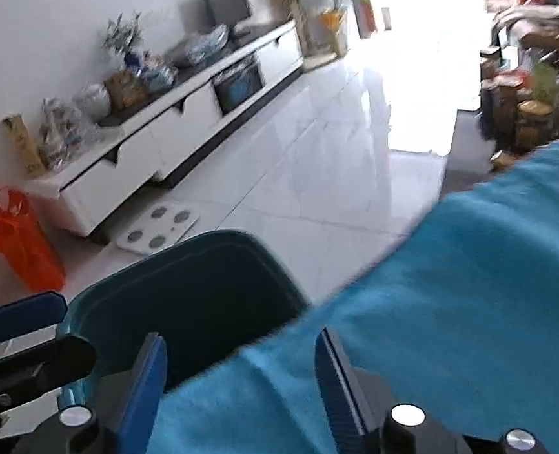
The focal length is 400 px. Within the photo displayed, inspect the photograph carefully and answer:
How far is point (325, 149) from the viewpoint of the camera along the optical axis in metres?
1.785

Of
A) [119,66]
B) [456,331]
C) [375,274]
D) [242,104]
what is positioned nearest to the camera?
[456,331]

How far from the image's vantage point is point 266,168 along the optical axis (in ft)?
5.765

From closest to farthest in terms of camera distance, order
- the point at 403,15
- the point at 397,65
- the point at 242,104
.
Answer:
1. the point at 242,104
2. the point at 397,65
3. the point at 403,15

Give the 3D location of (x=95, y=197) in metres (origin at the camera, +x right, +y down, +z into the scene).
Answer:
(-0.706, -0.118, 1.414)

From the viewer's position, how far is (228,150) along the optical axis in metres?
1.971

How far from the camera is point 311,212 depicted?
4.742ft

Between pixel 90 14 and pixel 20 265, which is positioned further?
pixel 90 14

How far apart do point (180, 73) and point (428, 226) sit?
75.30 inches

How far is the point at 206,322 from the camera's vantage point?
1.162ft

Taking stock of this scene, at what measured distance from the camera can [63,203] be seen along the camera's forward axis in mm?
1307

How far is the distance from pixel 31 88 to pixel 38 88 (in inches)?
1.21

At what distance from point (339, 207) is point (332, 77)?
1439 millimetres

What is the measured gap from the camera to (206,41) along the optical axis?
2.028 m

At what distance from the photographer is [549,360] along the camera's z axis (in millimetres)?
142

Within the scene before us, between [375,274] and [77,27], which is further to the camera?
[77,27]

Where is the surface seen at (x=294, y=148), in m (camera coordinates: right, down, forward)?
(0.074, -0.366, 1.845)

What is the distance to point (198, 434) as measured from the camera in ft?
0.495

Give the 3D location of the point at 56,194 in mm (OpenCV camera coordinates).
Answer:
(-802, -128, 1276)

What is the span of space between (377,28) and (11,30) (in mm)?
2864

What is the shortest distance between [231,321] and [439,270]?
21.1 centimetres

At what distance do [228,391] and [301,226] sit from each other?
1238mm

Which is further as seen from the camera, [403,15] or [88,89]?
[403,15]
